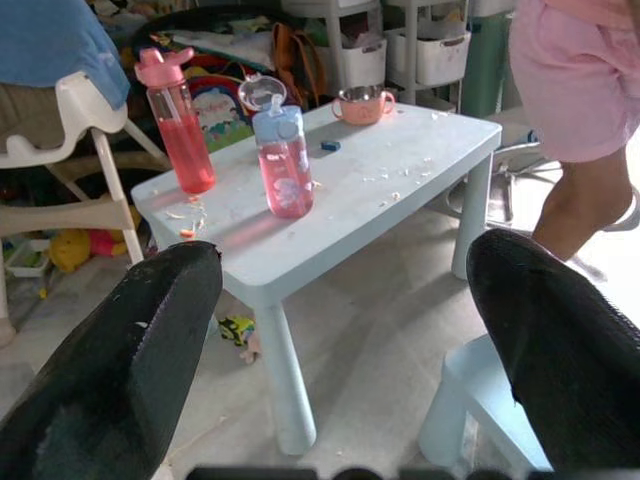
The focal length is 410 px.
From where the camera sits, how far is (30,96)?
115.2 cm

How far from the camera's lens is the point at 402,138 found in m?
0.931

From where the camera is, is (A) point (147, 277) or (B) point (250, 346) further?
(B) point (250, 346)

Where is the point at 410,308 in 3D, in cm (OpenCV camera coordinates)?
(23.6, 19.4, 111.0)

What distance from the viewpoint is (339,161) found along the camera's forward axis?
2.863ft

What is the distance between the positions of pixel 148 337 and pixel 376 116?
39.91 inches

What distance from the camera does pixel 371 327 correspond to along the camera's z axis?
1075 millimetres

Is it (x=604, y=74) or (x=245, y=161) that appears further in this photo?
(x=245, y=161)

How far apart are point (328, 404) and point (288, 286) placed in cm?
43.7

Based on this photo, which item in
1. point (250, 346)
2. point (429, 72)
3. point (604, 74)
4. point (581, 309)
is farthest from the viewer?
point (429, 72)

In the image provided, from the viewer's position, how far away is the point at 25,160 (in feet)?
3.362

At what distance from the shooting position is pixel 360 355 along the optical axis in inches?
39.68

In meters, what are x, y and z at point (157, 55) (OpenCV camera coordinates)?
(-0.293, -0.320, 0.720)

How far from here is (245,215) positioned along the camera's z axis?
73.9 cm

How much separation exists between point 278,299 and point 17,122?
1.071 meters

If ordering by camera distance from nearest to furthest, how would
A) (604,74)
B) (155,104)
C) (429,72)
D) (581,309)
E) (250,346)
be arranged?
(581,309), (604,74), (155,104), (250,346), (429,72)

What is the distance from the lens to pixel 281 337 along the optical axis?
0.662 meters

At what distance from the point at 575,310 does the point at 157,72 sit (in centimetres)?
78.9

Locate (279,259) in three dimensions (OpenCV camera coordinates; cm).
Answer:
(-6.7, 3.4, 62.1)

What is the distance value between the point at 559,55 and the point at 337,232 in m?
0.380

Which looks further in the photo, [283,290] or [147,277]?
[283,290]

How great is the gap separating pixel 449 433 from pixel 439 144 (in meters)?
0.576

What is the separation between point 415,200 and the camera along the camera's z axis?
0.745 m
